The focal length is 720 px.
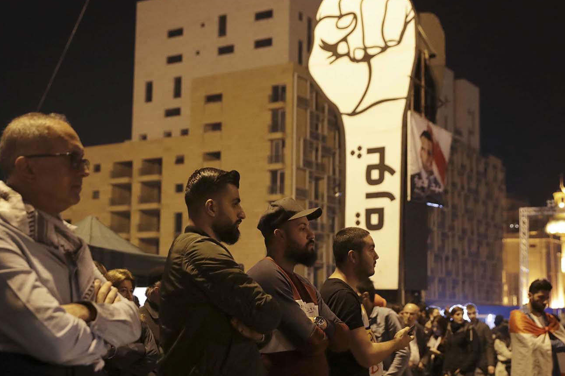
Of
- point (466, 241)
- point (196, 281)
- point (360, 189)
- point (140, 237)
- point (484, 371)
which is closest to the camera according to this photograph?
point (196, 281)

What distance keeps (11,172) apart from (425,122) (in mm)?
14230

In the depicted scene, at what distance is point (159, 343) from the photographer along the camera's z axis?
5.48 meters

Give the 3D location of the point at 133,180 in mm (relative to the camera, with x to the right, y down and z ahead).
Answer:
(-11283, -582, 54479)

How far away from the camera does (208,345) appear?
2.92 metres

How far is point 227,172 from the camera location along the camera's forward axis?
3.41 m

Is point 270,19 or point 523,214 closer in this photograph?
point 523,214

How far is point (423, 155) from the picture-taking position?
15.5 metres

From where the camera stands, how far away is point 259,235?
4641 cm

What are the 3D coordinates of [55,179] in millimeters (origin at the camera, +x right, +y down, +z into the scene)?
(-716, -27, 2260)

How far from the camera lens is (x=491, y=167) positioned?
73.7 metres

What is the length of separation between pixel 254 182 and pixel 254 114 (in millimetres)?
4858

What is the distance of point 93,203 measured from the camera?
55482mm

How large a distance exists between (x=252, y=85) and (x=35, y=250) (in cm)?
4852

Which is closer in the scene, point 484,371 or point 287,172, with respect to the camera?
point 484,371

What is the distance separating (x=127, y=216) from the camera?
5527 cm

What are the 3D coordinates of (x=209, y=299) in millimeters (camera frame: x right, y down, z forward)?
(-302, 460, 2973)

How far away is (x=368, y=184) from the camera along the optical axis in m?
15.0

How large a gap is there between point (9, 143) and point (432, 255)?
60.7 m

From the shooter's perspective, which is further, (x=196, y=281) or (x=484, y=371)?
(x=484, y=371)

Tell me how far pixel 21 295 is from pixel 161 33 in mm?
60728

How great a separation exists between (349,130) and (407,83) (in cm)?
154

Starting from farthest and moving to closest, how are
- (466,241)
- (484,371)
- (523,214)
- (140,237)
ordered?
1. (466,241)
2. (140,237)
3. (523,214)
4. (484,371)
